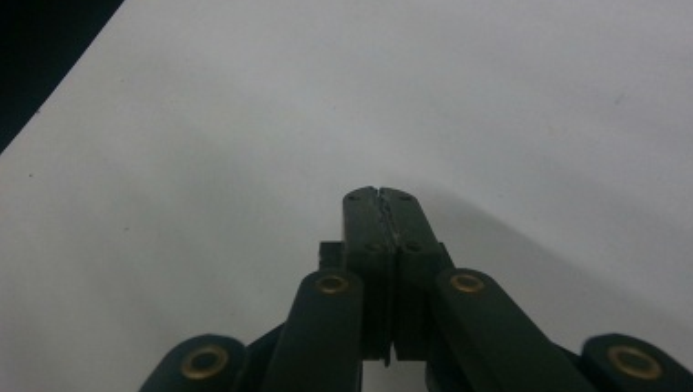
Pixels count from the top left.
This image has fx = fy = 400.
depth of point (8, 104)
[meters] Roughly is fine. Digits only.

0.23

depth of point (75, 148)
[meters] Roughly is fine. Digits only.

0.20

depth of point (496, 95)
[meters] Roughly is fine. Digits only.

0.13

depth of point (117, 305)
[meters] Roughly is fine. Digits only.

0.16

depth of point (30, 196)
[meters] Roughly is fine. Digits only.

0.20

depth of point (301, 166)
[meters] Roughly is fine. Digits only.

0.14

